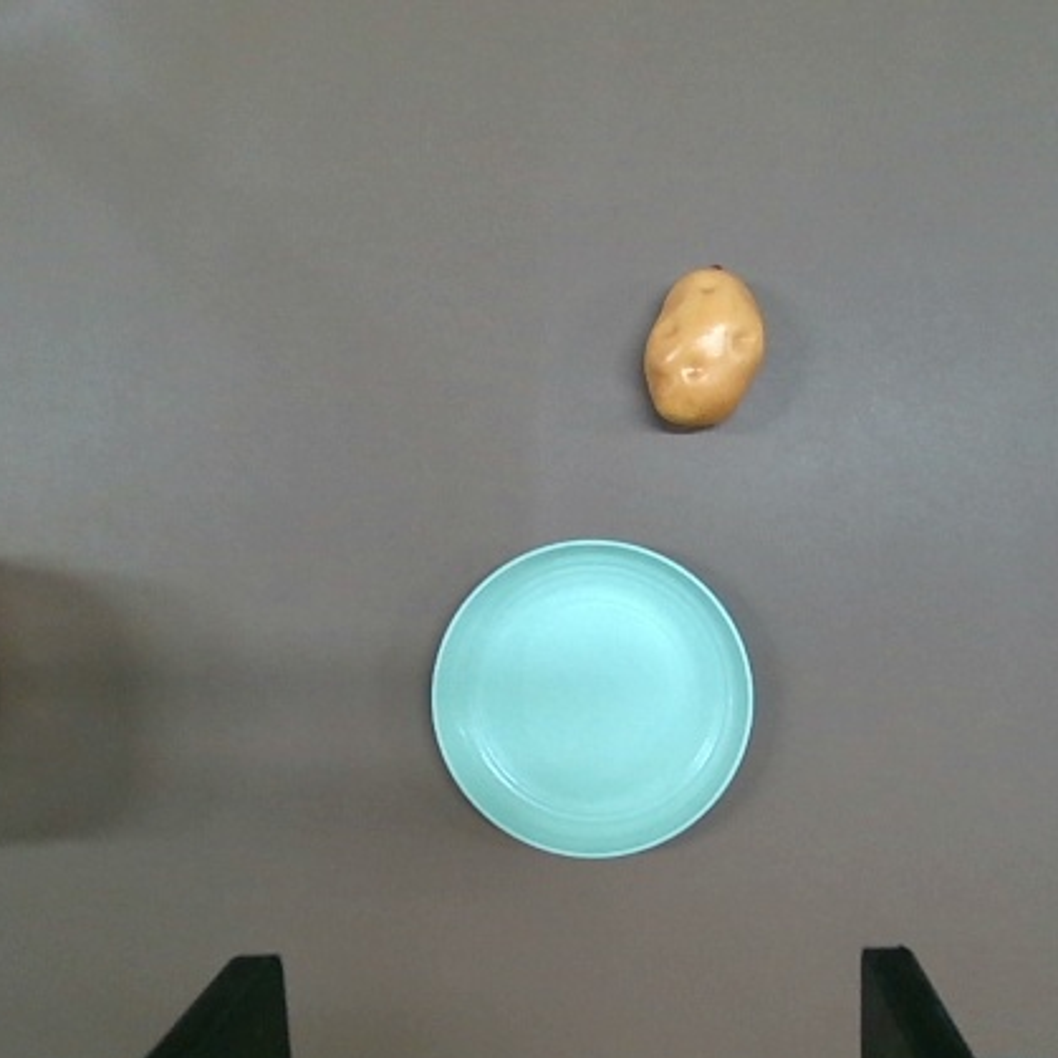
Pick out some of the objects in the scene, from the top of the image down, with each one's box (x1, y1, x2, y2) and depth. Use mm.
- brown potato: [644, 265, 765, 427], 553 mm
- turquoise plate: [432, 540, 752, 859], 613 mm

